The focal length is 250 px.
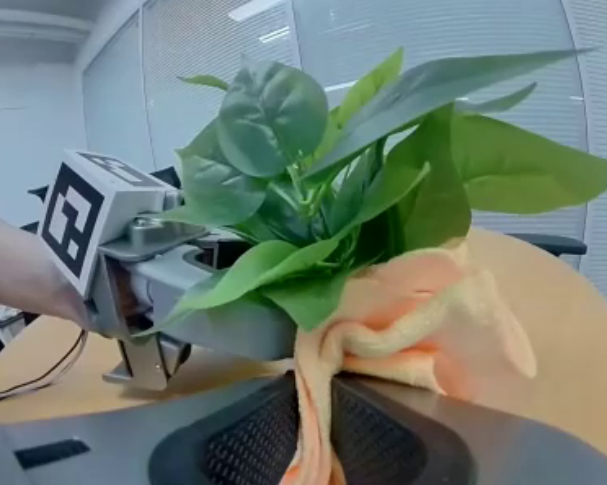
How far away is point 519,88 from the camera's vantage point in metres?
0.62

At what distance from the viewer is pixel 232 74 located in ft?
3.52

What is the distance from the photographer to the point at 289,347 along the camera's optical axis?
10.8 cm

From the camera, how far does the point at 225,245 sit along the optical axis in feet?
0.59

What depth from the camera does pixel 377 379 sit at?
9.4 cm

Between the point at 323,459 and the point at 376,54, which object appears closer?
the point at 323,459

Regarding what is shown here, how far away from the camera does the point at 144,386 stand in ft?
0.51

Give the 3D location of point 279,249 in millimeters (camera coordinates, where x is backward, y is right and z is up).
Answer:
(-117, -11, -3)

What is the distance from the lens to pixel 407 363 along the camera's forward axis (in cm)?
9.4

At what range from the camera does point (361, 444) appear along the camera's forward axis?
0.07 m

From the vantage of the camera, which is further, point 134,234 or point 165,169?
point 165,169

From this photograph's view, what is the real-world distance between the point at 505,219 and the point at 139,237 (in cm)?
107.7

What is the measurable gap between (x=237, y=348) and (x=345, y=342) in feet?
0.17

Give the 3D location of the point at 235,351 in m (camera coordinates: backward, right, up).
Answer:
(-0.111, -0.033, -0.052)

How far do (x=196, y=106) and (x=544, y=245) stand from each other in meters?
1.58

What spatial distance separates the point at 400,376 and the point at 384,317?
27mm

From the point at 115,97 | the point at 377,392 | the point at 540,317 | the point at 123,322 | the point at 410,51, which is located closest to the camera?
the point at 377,392
